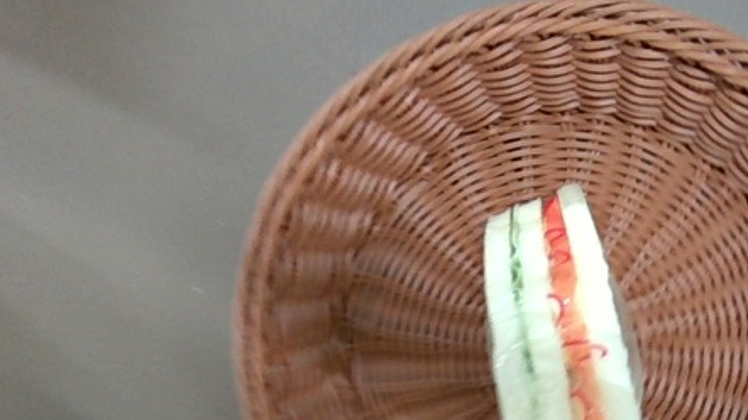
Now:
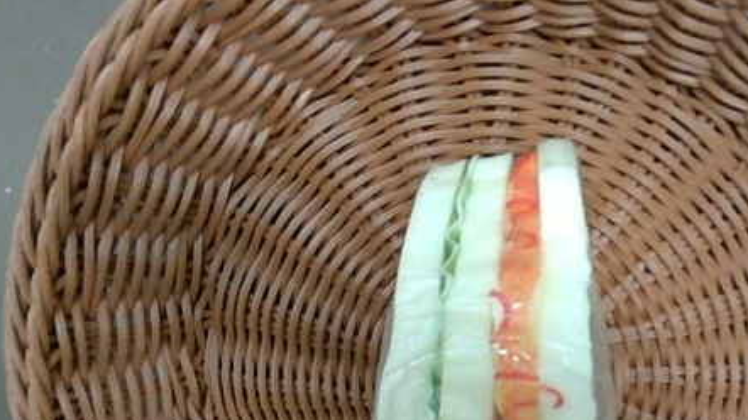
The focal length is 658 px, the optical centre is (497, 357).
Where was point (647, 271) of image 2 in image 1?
[646, 257]
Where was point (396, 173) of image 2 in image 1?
[464, 225]
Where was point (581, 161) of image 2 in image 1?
[587, 191]
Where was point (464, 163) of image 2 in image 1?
[510, 211]
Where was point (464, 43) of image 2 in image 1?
[492, 128]
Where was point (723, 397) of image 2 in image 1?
[716, 332]
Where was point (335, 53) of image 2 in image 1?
[409, 155]
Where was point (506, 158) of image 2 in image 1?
[537, 202]
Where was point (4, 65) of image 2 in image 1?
[182, 206]
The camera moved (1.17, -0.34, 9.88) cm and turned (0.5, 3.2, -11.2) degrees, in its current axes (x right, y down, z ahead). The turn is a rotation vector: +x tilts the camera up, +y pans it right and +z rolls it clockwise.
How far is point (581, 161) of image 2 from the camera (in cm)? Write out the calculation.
Match in image 1: (587, 191)
Lens distortion: small
Without the rotation = (587, 191) rotated by (-0.5, -3.2, 11.2) degrees = (579, 215)
Parallax in y = 215 - 161 = 54 px
Pixels from centre = 215 - 357 = -142 px
Depth = (focal length · move down - pixels from centre · move ahead) / parallax = (658 · (-0.34) - (-142) · 9.88) / 54 = (-223.72 - (-1402.96)) / 54 = 1179.24 / 54 = 21.8 cm
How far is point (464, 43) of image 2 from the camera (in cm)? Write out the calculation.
Match in image 1: (492, 128)
Lens distortion: small
Without the rotation = (492, 128) rotated by (-0.5, -3.2, 11.2) degrees = (499, 134)
Parallax in y = 134 - 43 = 91 px
Pixels from centre = 134 - 357 = -223 px
Depth = (focal length · move down - pixels from centre · move ahead) / parallax = (658 · (-0.34) - (-223) · 9.88) / 91 = (-223.72 - (-2203.24)) / 91 = 1979.52 / 91 = 21.8 cm
